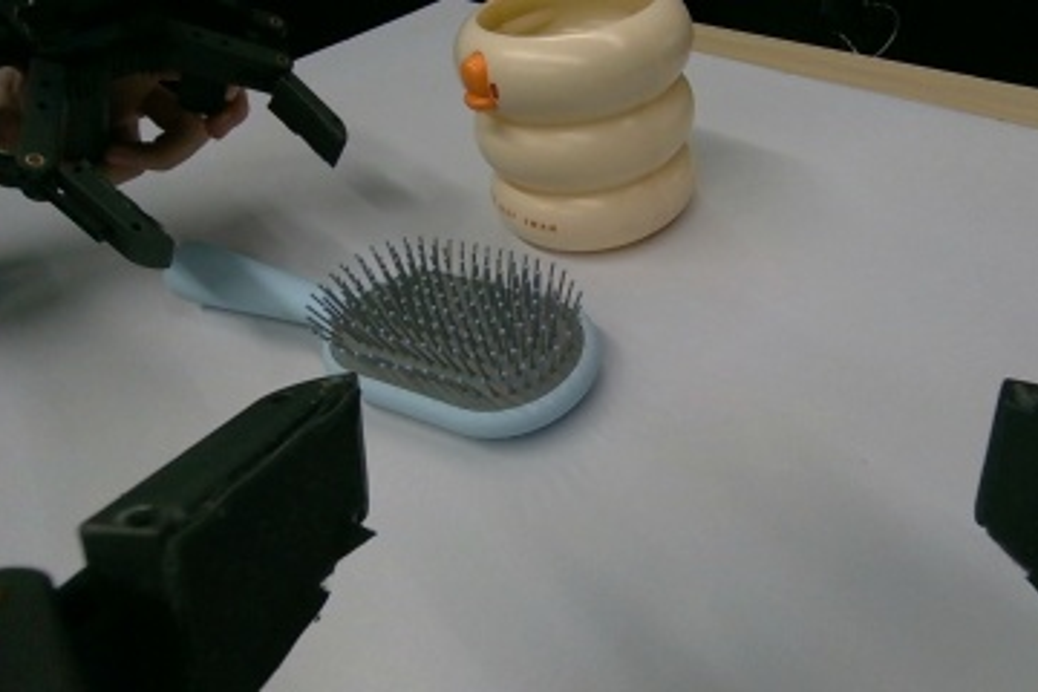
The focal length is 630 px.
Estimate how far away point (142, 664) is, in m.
0.055
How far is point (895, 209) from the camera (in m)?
0.300
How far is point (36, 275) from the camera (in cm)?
35.4
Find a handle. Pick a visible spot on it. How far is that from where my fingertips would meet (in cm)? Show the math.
Where the fingertips would meet: at (657, 382), depth ~ 11.2 cm
Handle: at (214, 278), depth ~ 29.0 cm
Ahead = object depth - fingertip depth = 29.0 - 11.2 = 17.8 cm
Right of the fingertips ~ -19.1 cm
Down from the fingertips ~ -3.8 cm
Straight-line distance = sqrt(ahead**2 + right**2 + down**2) = sqrt(17.8**2 + (-19.1)**2 + (-3.8)**2) = 26.4 cm
